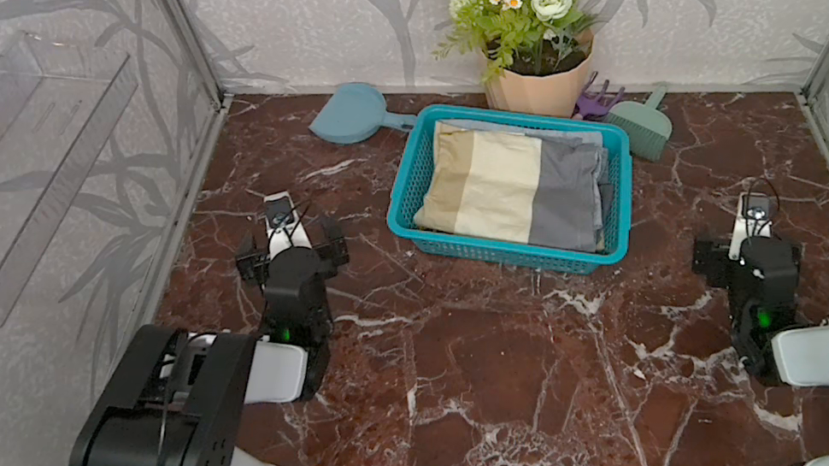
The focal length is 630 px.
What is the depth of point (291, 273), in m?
0.708
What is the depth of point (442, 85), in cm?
127.1
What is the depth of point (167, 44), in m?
1.112
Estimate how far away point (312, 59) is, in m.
1.215
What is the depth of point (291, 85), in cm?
126.3
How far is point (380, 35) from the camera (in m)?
1.184
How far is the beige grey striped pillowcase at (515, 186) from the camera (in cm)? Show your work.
Edge pixels: (426, 179), (604, 194)
Real size: about 27.8 cm
Size in pixels = sqrt((604 - 426)^2 + (194 - 179)^2) = 179 px
Depth = focal length * real size / size in pixels = 630 * 27.8 / 179 = 97.8 cm
